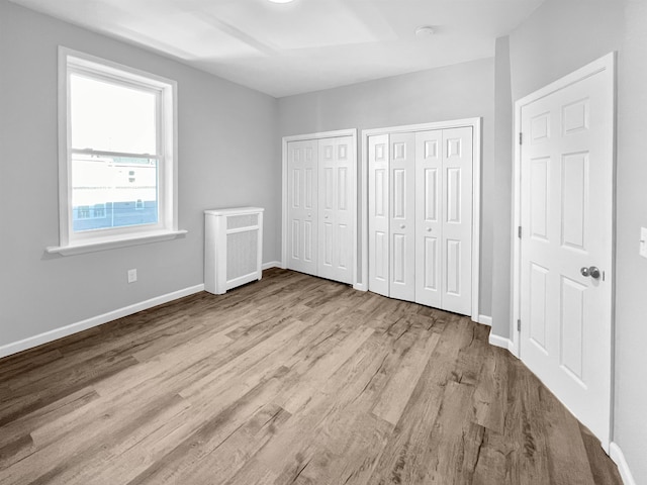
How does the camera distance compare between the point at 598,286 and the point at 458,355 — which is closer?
the point at 598,286

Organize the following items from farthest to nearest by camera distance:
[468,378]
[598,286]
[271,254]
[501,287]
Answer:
[271,254] → [501,287] → [468,378] → [598,286]

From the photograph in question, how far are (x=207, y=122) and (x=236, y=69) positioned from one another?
0.71 metres

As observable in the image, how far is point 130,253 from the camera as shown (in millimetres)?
3557

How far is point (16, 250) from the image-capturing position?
8.98 ft

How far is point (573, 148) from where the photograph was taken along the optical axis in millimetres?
2049

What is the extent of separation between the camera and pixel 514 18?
2.66 metres

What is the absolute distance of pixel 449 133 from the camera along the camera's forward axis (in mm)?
3648

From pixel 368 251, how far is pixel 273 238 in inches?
69.7

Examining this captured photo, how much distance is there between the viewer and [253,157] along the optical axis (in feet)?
16.4

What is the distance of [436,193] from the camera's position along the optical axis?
3.79m

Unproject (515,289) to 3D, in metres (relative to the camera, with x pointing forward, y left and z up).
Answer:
(2.77, -1.50, -0.37)

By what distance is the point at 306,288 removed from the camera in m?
4.61

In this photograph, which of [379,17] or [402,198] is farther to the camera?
[402,198]

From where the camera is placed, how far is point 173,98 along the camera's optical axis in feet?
12.5

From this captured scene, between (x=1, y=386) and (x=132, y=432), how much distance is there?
1174 millimetres

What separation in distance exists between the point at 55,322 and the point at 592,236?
397cm

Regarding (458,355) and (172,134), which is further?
(172,134)

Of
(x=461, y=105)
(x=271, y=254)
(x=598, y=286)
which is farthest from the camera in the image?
(x=271, y=254)

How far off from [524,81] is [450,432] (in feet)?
8.05

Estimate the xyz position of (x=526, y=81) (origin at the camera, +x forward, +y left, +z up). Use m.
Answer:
(2.57, -1.48, 1.17)

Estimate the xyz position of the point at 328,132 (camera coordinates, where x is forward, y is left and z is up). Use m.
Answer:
(4.75, -0.06, 1.47)

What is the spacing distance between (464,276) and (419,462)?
2.34m
